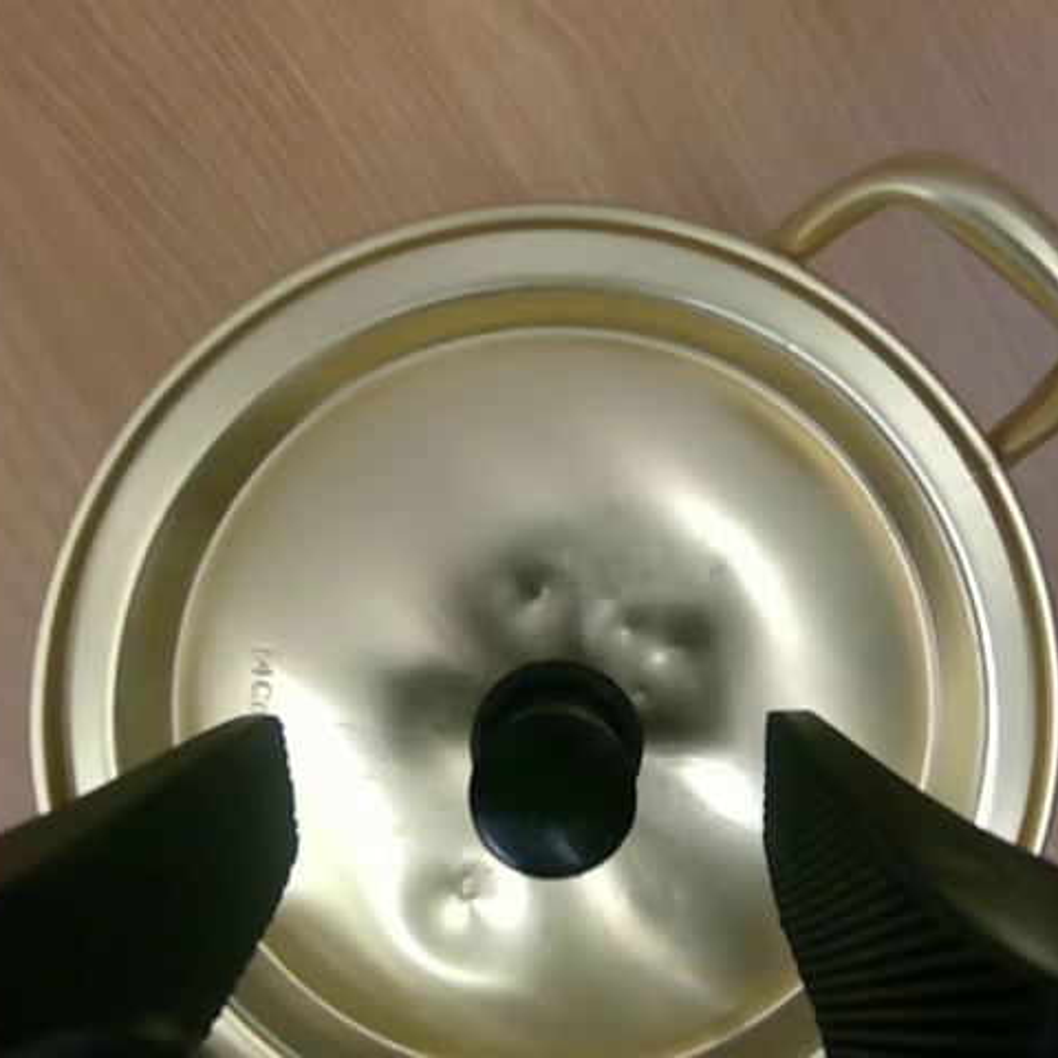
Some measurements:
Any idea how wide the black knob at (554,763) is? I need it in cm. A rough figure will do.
around 2 cm

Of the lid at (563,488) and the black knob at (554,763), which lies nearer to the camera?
the black knob

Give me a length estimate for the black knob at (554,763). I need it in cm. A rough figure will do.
around 3 cm

